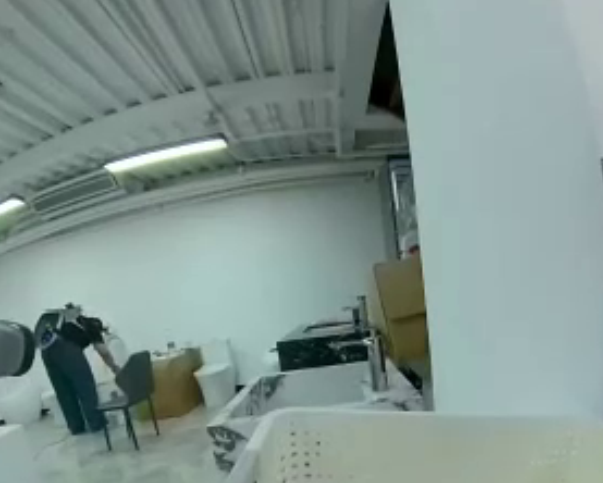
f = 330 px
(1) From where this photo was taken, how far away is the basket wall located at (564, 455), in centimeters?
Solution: 22.6 cm
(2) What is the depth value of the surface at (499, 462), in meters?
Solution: 0.239 m
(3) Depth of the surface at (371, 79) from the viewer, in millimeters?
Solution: 2564 mm
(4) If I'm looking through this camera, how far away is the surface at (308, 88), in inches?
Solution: 113.7 in
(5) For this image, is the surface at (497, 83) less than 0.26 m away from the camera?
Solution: No
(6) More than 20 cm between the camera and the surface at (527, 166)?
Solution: Yes
